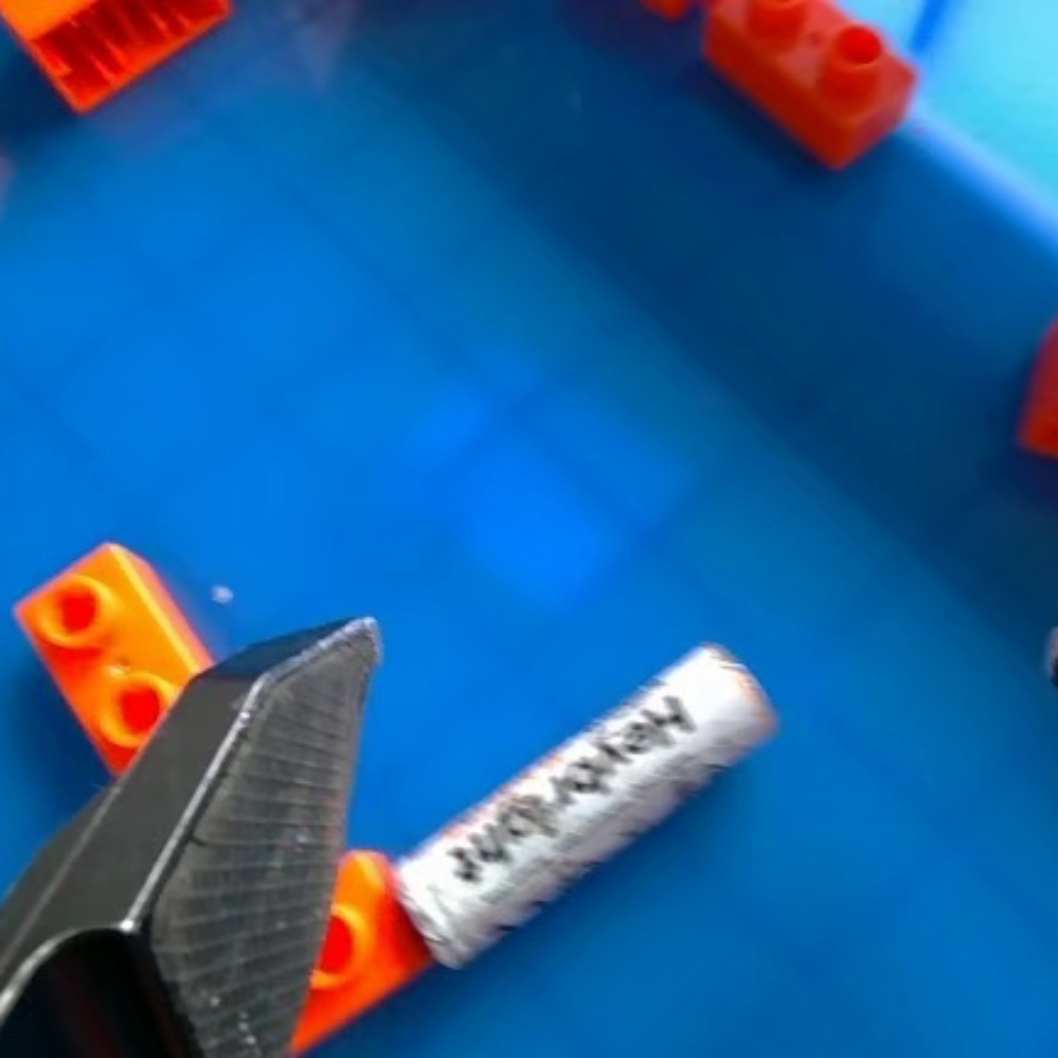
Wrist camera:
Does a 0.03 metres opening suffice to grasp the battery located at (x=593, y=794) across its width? yep
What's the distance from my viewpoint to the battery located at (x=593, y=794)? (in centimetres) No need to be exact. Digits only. 11
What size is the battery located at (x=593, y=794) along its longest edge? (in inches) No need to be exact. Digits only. 2
